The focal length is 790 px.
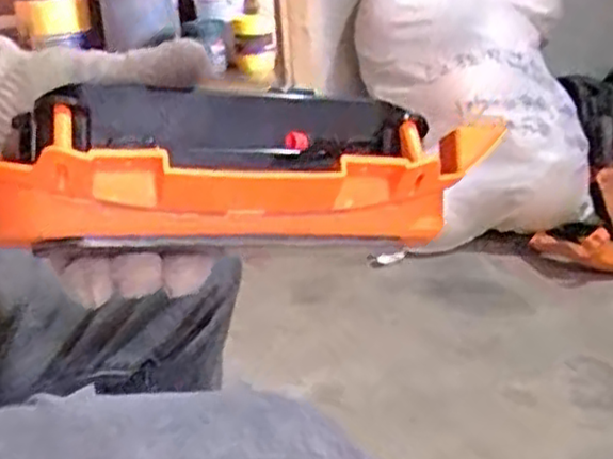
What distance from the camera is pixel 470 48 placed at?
2.002 metres

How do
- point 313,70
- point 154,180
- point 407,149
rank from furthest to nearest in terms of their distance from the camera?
1. point 313,70
2. point 407,149
3. point 154,180

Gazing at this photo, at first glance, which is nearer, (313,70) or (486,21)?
(486,21)

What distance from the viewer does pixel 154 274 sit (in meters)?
0.355

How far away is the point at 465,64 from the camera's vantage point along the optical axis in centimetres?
202.0

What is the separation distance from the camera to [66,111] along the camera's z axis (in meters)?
0.323

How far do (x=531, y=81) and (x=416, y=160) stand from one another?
1581mm

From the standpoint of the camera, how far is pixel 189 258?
14.41 inches

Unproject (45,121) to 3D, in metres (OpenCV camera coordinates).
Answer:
(-0.108, -0.045, 0.326)

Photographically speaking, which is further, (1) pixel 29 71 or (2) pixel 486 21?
(2) pixel 486 21

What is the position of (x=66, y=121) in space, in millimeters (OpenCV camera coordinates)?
(-98, -44, 322)

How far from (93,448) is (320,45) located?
210.0cm

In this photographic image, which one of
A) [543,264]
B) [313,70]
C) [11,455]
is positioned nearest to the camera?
[11,455]

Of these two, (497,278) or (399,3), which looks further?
(399,3)

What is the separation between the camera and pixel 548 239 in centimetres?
166.3

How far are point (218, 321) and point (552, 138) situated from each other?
1.431 metres

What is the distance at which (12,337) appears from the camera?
49.6 cm

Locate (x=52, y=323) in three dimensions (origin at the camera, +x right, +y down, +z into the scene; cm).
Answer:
(-16.3, 6.0, 50.6)

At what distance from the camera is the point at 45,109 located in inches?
13.01

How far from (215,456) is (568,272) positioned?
1376 millimetres

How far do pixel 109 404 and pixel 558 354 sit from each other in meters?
1.016

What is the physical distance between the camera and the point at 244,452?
0.298 meters

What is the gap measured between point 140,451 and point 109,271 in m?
0.093
